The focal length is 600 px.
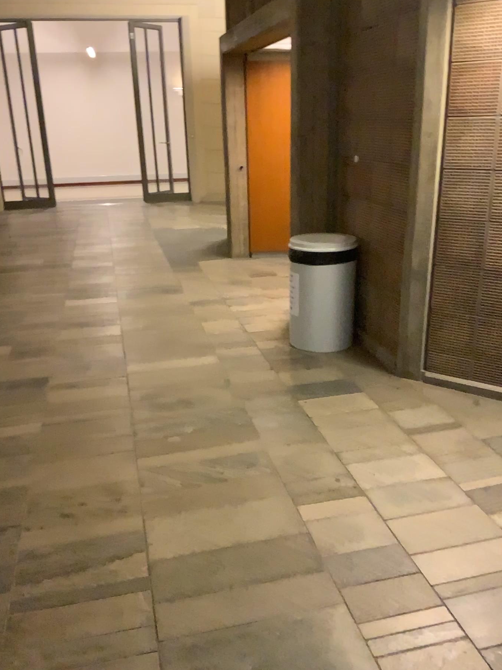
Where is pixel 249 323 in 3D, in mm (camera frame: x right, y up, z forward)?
(-10, 84, 4507)

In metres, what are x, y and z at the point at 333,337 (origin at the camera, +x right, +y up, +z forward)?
(0.55, -0.02, 3.96)

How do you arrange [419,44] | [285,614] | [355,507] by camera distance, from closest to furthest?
[285,614], [355,507], [419,44]

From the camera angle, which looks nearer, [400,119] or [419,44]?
[419,44]

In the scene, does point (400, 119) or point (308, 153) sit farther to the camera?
point (308, 153)

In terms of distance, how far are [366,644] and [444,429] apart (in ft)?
4.62

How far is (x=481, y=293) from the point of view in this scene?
3147mm

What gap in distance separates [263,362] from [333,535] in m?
1.70

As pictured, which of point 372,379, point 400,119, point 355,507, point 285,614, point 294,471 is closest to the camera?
point 285,614

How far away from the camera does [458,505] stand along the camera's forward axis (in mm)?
2388

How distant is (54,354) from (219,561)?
2360 mm

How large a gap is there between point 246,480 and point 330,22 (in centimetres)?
300

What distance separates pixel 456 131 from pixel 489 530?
1.91 m

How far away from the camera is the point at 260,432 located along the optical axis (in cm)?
299

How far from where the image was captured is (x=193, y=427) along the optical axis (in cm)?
306

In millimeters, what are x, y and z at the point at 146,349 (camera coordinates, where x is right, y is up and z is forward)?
(-716, -96, 4088)

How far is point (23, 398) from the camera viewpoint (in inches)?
133

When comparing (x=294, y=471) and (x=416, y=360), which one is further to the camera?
(x=416, y=360)

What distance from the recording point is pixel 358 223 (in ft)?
13.1

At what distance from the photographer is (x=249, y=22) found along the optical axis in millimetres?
4907

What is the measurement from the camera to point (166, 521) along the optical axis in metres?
2.33

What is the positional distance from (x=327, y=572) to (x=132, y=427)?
138cm

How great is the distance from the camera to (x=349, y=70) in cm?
388
